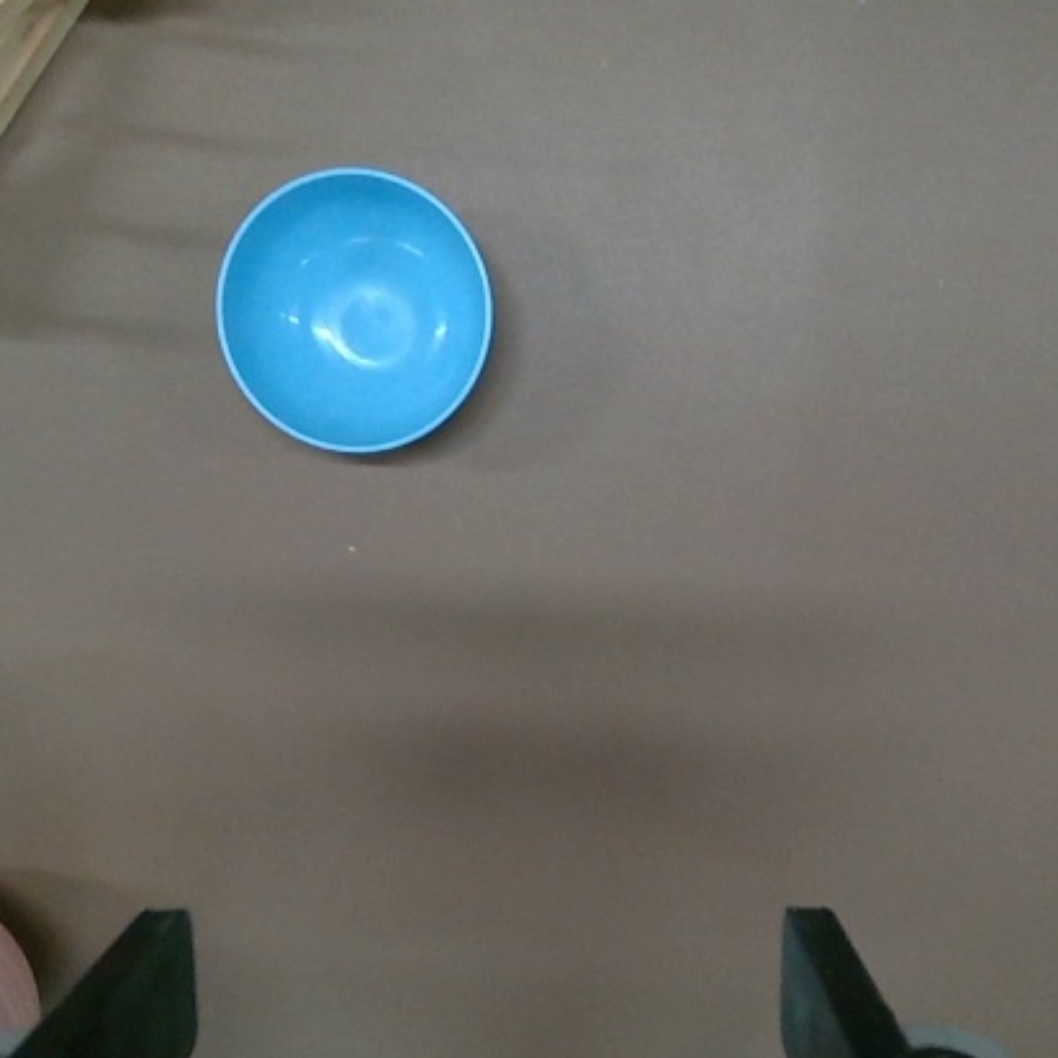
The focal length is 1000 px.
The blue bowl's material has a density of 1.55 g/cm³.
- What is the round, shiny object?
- It is a bowl.
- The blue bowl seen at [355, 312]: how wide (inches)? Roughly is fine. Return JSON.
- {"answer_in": 5}
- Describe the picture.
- A blue bowl sits on a plain grey-brown surface, with two dark gripper fingers at the bottom and parts of other objects at the edges.
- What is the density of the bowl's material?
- 1.55 g/cm³
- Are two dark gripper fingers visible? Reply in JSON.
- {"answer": "yes"}
